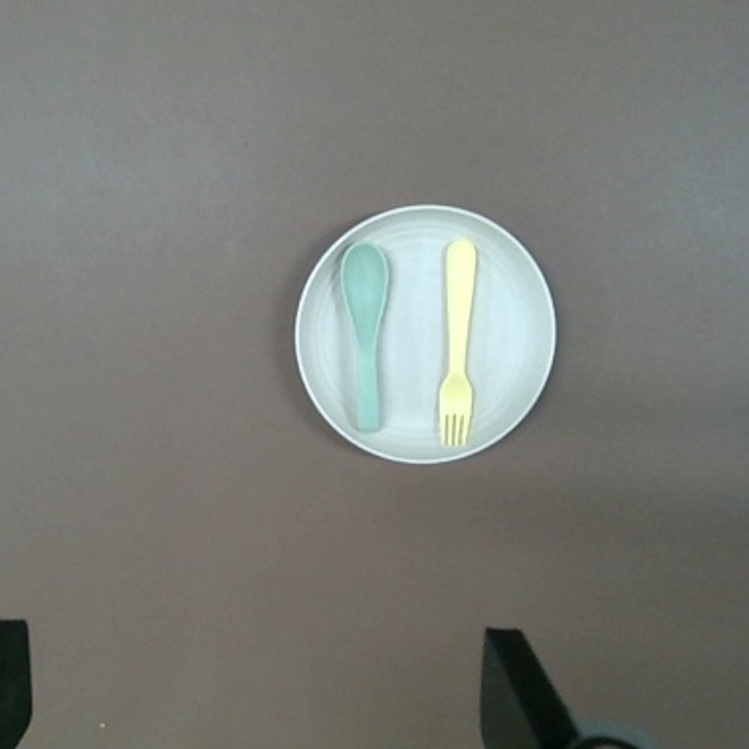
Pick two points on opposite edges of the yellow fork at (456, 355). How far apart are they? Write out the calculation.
Physical size ≈ 16.2 cm
Edges: (454, 445), (460, 241)
Size in the image = √((460 - 454)² + (445 - 241)²) = 204 px
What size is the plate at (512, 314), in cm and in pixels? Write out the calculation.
Physical size ≈ 20.5 cm
Edges: (425, 205), (425, 462)
Size in the image = 462 - 205 = 257 px
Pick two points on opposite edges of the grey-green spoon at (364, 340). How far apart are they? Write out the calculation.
Physical size ≈ 14.8 cm
Edges: (364, 244), (364, 430)
Size in the image = 430 - 244 = 186 px
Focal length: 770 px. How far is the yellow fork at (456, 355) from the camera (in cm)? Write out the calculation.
Distance from the camera = focal length · physical size / size in the image = 770 · 16.2 / 204 = 61.1 cm
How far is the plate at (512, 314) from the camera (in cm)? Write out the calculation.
Distance from the camera = focal length · physical size / size in the image = 770 · 20.5 / 257 = 61.4 cm
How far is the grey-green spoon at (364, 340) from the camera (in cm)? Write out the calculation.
Distance from the camera = focal length · physical size / size in the image = 770 · 14.8 / 186 = 61.3 cm
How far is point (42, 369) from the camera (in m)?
0.633
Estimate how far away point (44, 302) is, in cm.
62.5
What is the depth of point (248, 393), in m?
0.630
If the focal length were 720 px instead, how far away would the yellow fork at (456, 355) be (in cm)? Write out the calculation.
Distance from the camera = focal length · physical size / size in the image = 720 · 16.2 / 204 = 57.2 cm
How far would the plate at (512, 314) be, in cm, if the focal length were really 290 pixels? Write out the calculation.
Distance from the camera = focal length · physical size / size in the image = 290 · 20.5 / 257 = 23.1 cm
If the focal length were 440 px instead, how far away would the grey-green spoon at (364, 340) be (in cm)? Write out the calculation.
Distance from the camera = focal length · physical size / size in the image = 440 · 14.8 / 186 = 35.0 cm
